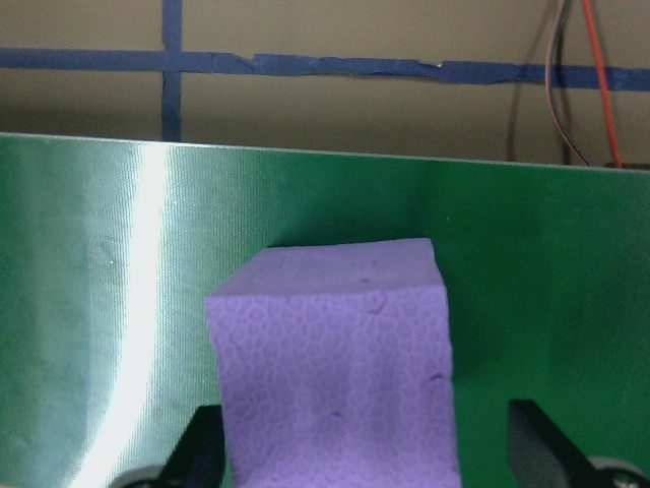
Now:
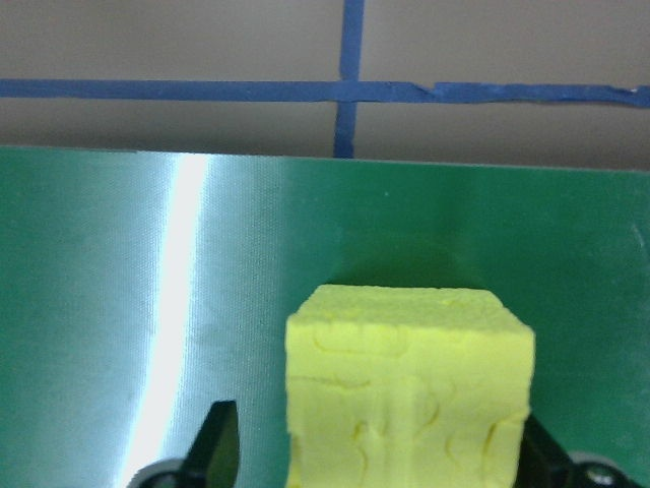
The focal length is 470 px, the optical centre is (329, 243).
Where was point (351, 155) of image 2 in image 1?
[179, 126]
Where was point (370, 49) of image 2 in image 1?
[191, 17]
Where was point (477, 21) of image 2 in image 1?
out of view
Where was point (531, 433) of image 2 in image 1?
on the gripper
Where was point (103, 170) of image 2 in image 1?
out of view
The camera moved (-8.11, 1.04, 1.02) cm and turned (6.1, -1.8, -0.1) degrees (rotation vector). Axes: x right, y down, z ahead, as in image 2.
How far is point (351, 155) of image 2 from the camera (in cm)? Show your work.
Same point in image 1: (179, 126)
Lens distortion: small
Without the rotation = (179, 126) rotated by (-6.1, 1.8, 0.1) degrees = (198, 179)
Parallax in x = 198 - 351 = -153 px
Pixels from centre = 198 - 329 = -131 px
Depth = (focal length × move right - pixels from centre × move ahead) / parallax = (470 × (-8.11) - (-131) × 1.02) / (-153) = (-3811.7 - (-133.62)) / (-153) = -3678.08 / (-153) = 24.0 cm
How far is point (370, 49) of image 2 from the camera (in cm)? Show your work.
Same point in image 1: (191, 17)
Lens distortion: small
Without the rotation = (191, 17) rotated by (-6.1, 1.8, 0.1) degrees = (213, 77)
Parallax in x = 213 - 370 = -157 px
Pixels from centre = 213 - 329 = -116 px
Depth = (focal length × move right - pixels from centre × move ahead) / parallax = (470 × (-8.11) - (-116) × 1.02) / (-157) = (-3811.7 - (-118.32)) / (-157) = -3693.38 / (-157) = 23.5 cm
